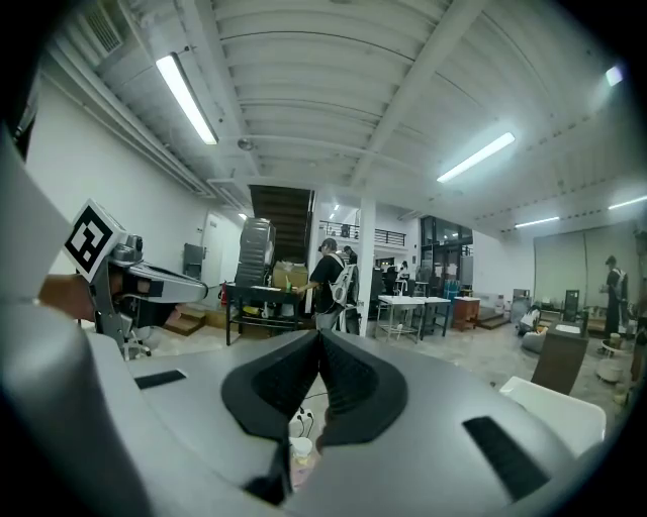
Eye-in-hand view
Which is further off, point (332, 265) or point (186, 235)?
Point (186, 235).
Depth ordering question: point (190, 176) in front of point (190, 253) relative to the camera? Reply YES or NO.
YES.
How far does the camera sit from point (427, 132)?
133 centimetres.
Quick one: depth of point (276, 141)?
183 centimetres.
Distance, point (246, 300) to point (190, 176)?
246 centimetres.
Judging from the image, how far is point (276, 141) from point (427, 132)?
199 centimetres.
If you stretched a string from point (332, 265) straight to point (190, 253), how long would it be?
314 centimetres.
